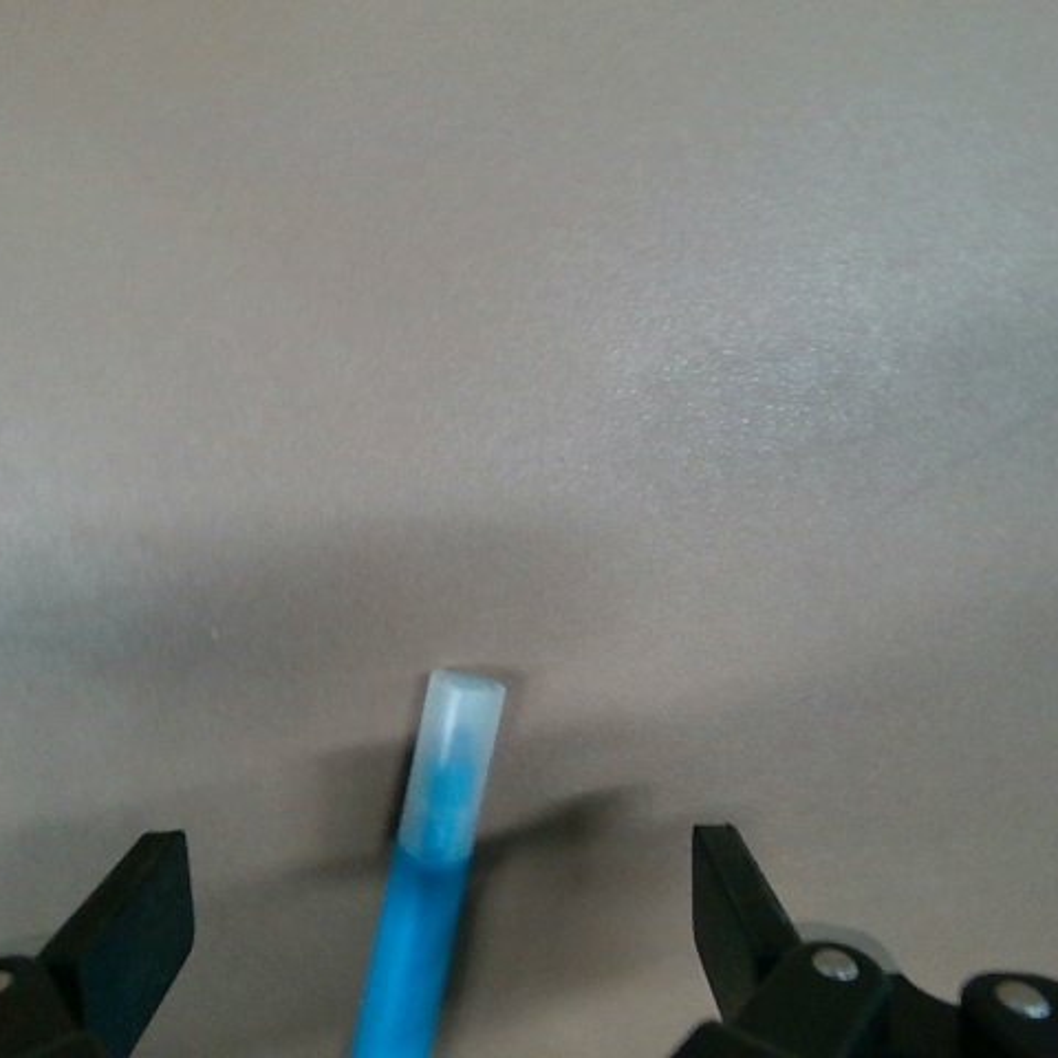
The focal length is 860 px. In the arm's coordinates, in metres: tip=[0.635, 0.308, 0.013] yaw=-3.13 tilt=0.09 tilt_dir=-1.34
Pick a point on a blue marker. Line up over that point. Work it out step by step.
Blue marker: pixel (417, 931)
Where the gripper would land: (445, 831)
Gap right in the image ≈ -0.005 m
Gap up in the image ≈ -0.020 m
Image right, in the arm's axes = (cos(yaw), sin(yaw)) = (cos(-3.13), sin(-3.13)) = (-1.000, -0.012)
Image up, in the arm's axes = (-sin(yaw), cos(yaw)) = (0.012, -1.000)
Move = gap right × image right + gap up × image up = -0.005 × (-1.000, -0.012) + (-0.020) × (0.012, -1.000) = (0.005, 0.020) m
Target = tip + move = (0.635, 0.308) + (0.005, 0.020) = (0.640, 0.328) m
Length of the move = √(0.005² + 0.020²) = 0.021 m
Already lined up (within 0.02 m)? 0.021 ≥ 0.02, so no
